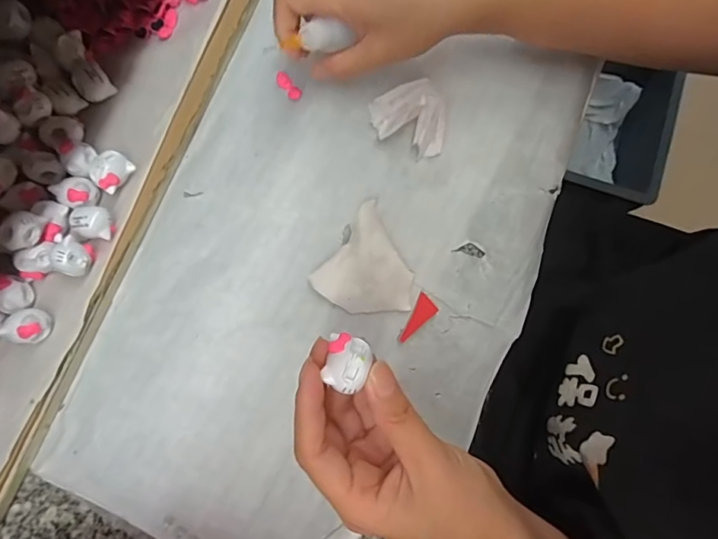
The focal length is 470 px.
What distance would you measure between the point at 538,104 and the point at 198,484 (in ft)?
1.134

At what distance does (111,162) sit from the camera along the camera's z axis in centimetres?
30.0

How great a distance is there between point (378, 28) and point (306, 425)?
0.228m

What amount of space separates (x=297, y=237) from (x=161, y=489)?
7.15 inches

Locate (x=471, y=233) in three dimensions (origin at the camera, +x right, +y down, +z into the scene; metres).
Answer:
(0.077, -0.025, 0.327)

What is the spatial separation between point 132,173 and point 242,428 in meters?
0.181

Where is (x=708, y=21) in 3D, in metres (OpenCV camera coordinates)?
(0.218, -0.155, 0.298)

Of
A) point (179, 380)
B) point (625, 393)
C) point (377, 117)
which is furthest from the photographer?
point (377, 117)

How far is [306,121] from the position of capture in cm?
33.8

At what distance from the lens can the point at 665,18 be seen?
0.981 ft

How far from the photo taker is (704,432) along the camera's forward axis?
0.219m

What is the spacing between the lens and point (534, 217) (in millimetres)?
332

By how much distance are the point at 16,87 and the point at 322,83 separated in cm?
19.7

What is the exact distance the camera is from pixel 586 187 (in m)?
0.855

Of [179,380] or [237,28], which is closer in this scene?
[179,380]

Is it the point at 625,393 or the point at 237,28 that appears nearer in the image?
the point at 625,393

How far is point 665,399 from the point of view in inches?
9.67

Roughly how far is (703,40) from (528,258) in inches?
6.91

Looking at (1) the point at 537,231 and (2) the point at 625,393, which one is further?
(1) the point at 537,231

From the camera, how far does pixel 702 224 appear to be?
0.823m

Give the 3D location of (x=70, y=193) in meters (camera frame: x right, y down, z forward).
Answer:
(-0.183, -0.048, 0.294)

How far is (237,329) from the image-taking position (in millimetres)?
311

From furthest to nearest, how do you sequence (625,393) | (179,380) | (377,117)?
1. (377,117)
2. (179,380)
3. (625,393)
